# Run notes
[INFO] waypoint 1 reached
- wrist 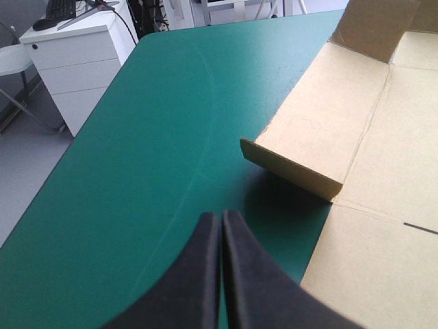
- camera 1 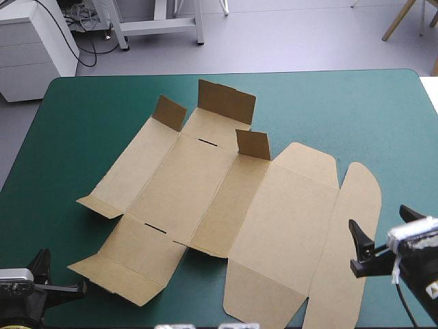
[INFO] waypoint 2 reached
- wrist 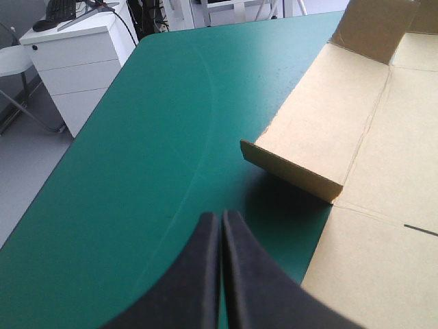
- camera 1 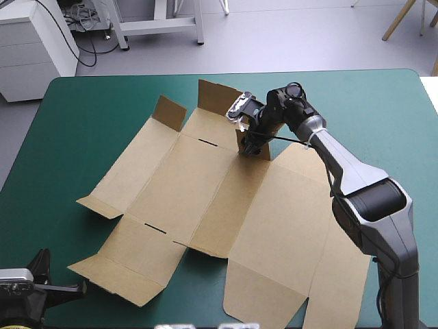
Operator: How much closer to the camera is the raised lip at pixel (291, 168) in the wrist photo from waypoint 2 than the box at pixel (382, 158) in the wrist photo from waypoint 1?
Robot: 5 centimetres
